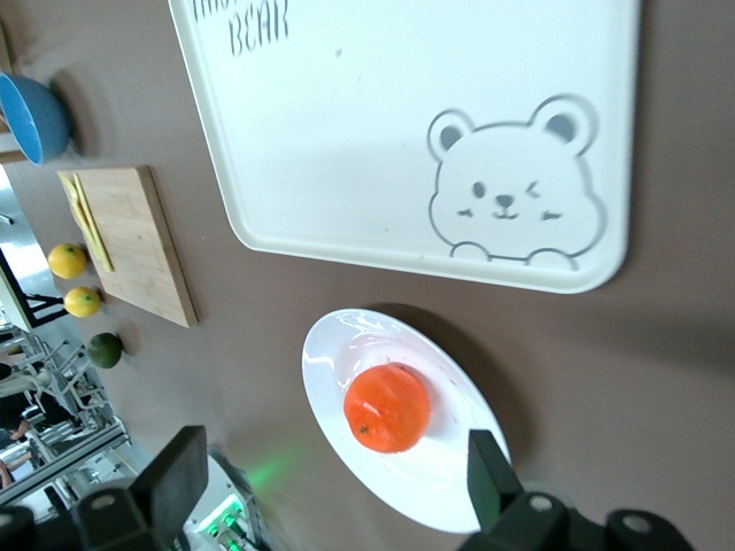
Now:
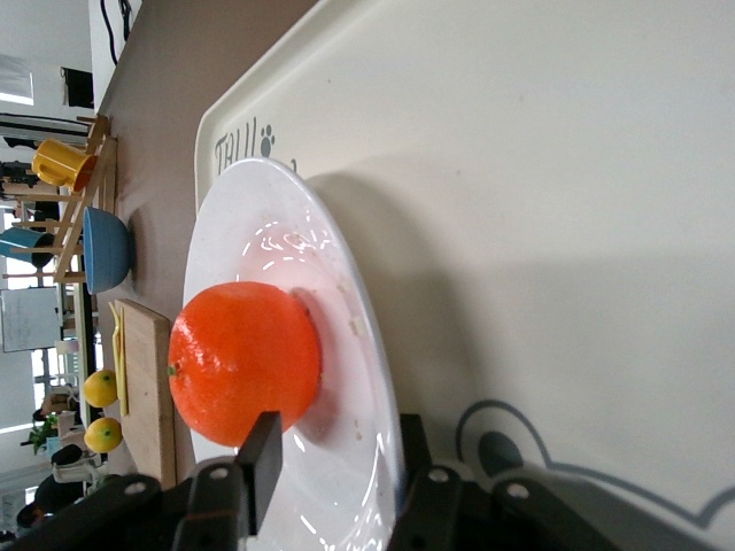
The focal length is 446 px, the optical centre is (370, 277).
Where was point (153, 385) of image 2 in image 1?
[148, 224]
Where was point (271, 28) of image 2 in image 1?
out of view
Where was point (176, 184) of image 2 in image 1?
[127, 33]
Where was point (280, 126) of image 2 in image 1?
out of view
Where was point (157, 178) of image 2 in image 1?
[93, 31]
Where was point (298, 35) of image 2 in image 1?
out of view
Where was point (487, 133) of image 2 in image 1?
out of view
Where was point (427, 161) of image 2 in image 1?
out of view
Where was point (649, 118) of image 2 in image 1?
out of view
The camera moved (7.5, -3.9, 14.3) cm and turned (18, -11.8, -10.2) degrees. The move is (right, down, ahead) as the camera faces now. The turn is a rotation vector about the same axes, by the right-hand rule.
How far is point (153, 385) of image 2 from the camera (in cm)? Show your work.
In image 1: (148, 224)
Lens distortion: small
Without the rotation = (148, 224) rotated by (-18, 11.8, 10.2) degrees = (253, 336)
Disparity in x = 253 - 153 = 100 px
Pixels from centre = 253 - 370 = -117 px
Depth = (focal length × move right - pixels from centre × move ahead) / disparity = (446 × 7.5 - (-117) × 14.3) / 100 = (3345 - (-1673.1)) / 100 = 5018.1 / 100 = 50.2 cm
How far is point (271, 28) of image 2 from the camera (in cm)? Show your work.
In image 1: out of view, so can't triangulate
Estimated depth ≈ 25.3 cm
